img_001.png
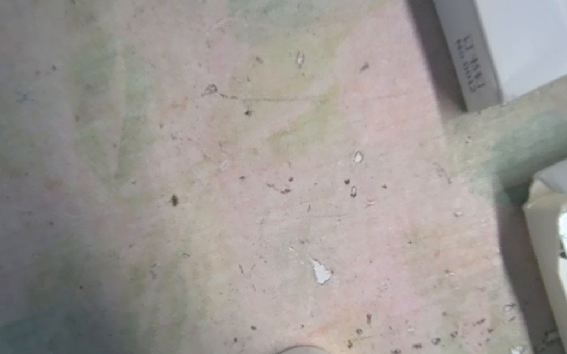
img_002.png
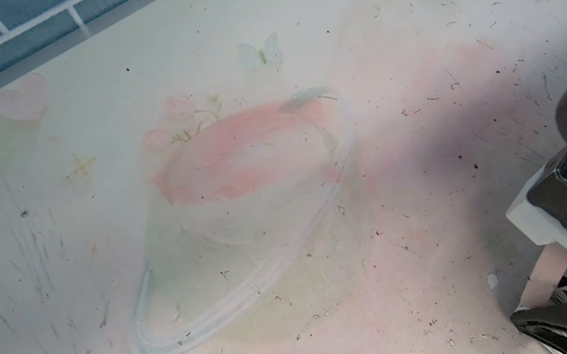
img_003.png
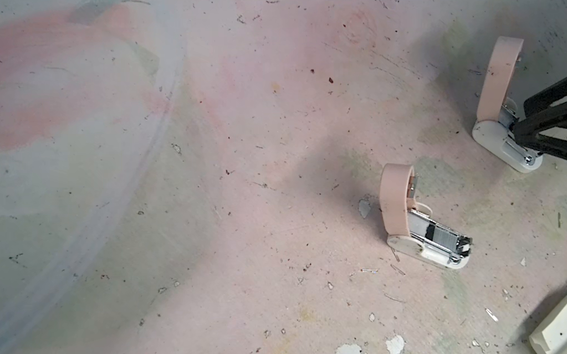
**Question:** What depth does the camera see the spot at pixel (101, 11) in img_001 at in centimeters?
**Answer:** I'd estimate 10.3 centimeters.

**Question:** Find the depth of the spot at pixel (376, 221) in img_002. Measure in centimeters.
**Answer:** The spot at pixel (376, 221) in img_002 sits about 32.0 centimeters away.

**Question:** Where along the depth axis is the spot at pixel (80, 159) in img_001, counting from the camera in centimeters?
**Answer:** Approximately 10.5 centimeters.

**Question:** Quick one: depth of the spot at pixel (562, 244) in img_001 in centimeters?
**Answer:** Approximately 9.6 centimeters.

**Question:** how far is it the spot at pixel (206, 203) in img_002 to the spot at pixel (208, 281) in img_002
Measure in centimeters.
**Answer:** I get 6.6 centimeters.

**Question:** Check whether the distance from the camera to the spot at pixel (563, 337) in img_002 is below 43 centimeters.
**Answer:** yes

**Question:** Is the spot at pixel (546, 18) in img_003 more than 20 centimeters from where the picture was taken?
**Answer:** yes

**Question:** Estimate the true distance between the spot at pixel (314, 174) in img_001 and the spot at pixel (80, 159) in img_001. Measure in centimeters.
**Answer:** About 6.2 centimeters.

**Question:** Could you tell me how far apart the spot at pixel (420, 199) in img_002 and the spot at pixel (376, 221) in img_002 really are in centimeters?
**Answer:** My estimate is 4.3 centimeters.

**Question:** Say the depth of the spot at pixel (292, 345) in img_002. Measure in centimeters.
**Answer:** Close to 28.3 centimeters.

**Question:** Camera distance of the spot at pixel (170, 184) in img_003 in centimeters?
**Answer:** The spot at pixel (170, 184) in img_003 sits about 25.1 centimeters away.

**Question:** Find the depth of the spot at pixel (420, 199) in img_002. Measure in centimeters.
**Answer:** That's 32.5 centimeters.

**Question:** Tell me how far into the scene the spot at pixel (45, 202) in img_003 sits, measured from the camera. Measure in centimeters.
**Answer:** I'd say 23.2 centimeters.

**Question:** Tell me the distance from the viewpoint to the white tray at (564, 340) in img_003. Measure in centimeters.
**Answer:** Roughly 25.9 centimeters from the viewpoint.

